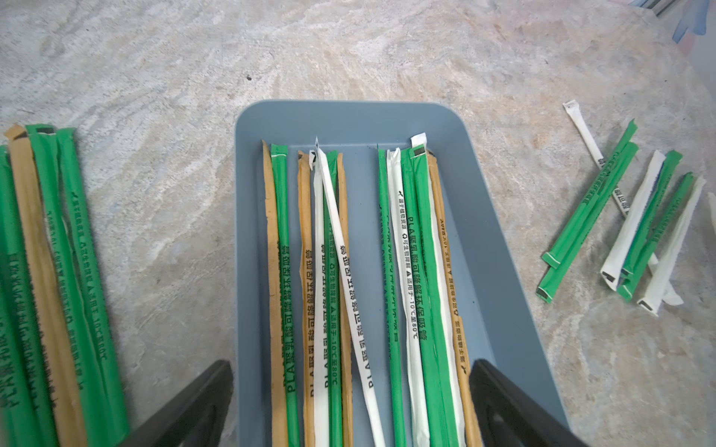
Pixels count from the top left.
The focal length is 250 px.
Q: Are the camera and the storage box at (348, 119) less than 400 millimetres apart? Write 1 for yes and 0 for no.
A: 1
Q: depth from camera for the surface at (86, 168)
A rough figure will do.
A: 187 millimetres or so.
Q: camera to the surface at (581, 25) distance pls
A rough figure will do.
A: 388 millimetres, roughly.
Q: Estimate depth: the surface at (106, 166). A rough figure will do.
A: It's about 190 millimetres away.
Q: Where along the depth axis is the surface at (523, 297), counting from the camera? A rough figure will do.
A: Around 169 millimetres.
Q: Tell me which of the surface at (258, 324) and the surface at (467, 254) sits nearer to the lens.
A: Pretty sure it's the surface at (258, 324).
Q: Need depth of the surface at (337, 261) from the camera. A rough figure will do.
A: I'd say 184 millimetres.
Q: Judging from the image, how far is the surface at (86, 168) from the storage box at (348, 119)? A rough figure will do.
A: My estimate is 201 millimetres.
